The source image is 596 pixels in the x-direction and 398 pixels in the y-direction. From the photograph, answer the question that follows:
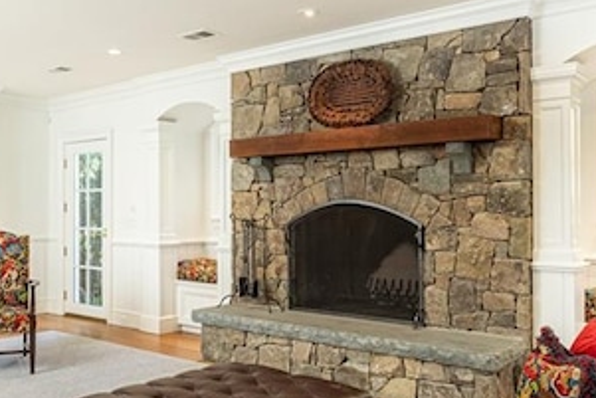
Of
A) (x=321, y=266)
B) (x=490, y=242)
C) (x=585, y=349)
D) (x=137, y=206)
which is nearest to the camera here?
(x=585, y=349)

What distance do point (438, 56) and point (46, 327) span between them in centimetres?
461

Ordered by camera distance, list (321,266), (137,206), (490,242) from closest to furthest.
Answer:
(490,242)
(321,266)
(137,206)

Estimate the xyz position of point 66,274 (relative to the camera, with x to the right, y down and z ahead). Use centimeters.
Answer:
(-271, 88, 735)

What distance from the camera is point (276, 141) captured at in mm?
5100

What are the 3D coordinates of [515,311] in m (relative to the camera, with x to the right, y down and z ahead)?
(1.33, 0.70, 4.29)

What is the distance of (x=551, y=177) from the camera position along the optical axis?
425 centimetres

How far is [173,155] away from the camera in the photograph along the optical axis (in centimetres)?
653

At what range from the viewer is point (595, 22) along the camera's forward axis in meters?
4.16

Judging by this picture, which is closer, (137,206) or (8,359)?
(8,359)

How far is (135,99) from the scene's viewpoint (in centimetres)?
658

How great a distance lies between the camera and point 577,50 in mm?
4197

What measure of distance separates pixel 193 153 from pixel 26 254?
2.24 meters

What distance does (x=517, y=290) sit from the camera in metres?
4.28

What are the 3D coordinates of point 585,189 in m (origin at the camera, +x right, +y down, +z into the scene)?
(2.44, -0.09, 6.02)

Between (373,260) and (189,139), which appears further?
(189,139)

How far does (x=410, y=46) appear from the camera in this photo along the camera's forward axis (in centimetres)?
469

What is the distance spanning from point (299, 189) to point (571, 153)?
1918 millimetres

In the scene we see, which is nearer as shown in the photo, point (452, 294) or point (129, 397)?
point (129, 397)

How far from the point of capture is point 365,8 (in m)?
4.43

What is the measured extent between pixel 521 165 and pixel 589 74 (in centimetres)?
82

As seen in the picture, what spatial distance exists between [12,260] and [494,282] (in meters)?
3.61

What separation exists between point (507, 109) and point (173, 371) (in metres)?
2.98
